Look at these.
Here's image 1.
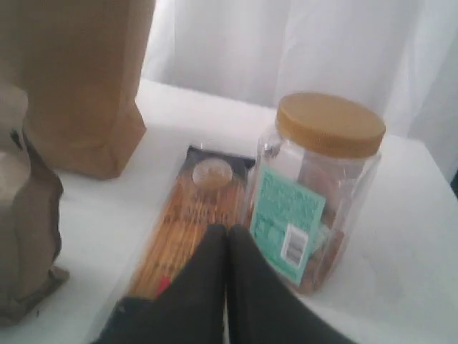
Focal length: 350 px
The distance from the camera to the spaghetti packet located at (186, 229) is 36 cm.
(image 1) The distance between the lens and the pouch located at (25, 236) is 26 cm.
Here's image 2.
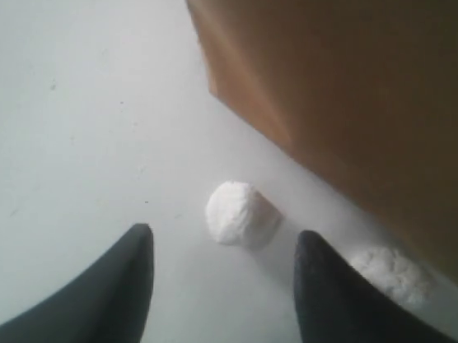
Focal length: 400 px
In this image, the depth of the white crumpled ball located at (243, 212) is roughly 13 cm.
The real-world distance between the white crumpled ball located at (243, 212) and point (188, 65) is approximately 6 cm.
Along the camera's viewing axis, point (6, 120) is 15 cm out.
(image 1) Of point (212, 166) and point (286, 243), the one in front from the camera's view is point (286, 243).
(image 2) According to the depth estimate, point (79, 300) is 8 cm from the camera.
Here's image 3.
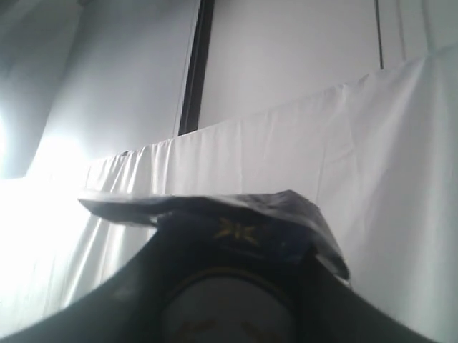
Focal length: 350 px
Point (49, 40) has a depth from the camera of 249 cm.
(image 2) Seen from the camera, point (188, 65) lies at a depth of 15 cm.
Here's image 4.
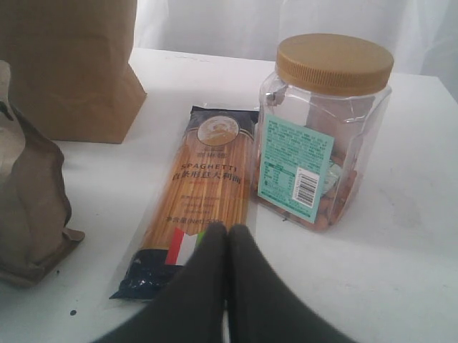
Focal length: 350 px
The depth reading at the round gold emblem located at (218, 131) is 43 cm.
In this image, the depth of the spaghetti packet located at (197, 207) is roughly 33 cm.
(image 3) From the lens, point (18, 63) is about 238 cm away.
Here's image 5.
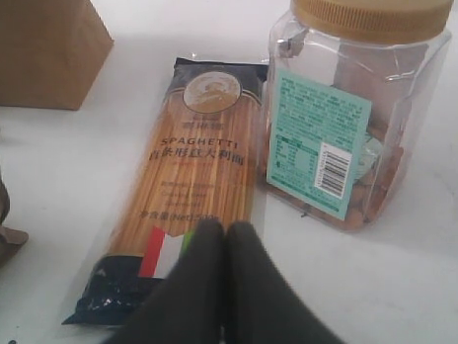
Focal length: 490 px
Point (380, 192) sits 34 cm from the camera.
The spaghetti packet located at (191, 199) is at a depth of 33 cm.
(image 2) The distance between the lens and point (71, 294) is 8 cm.
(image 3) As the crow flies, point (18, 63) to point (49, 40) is 27 cm.
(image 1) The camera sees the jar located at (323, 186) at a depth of 29 cm.
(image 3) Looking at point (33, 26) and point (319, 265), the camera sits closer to point (319, 265).
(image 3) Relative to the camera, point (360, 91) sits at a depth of 65 cm.
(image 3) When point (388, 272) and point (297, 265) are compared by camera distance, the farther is point (388, 272).
